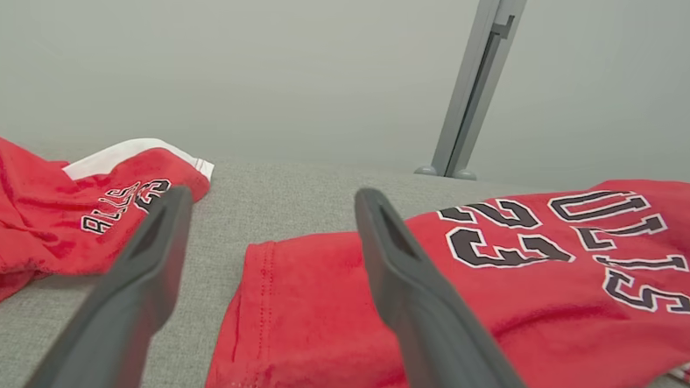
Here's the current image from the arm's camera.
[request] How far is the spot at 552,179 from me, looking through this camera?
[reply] 0.808 m
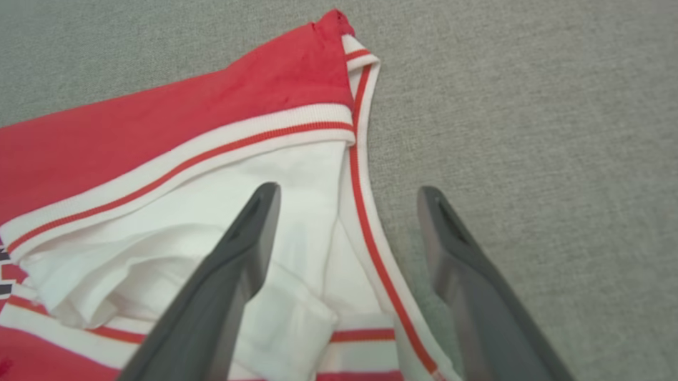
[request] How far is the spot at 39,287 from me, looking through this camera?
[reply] 0.131 m
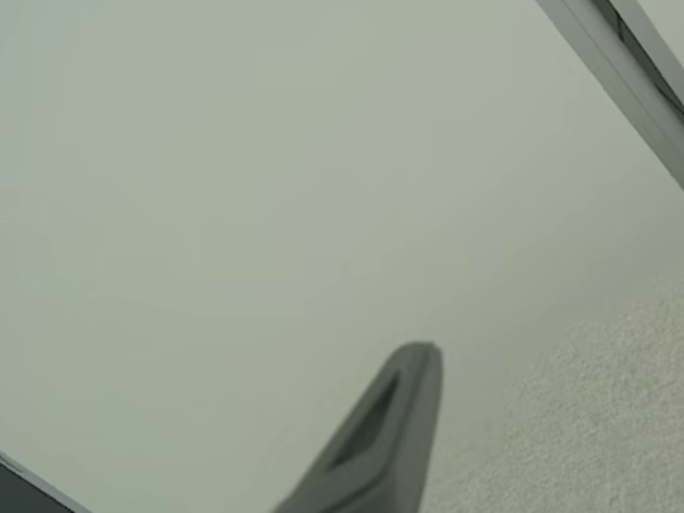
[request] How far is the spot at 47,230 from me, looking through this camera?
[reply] 0.959 m
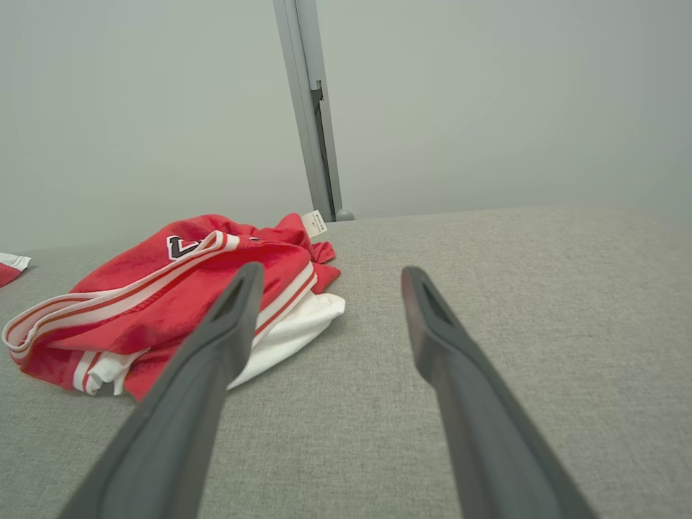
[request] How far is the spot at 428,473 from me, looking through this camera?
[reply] 0.189 m
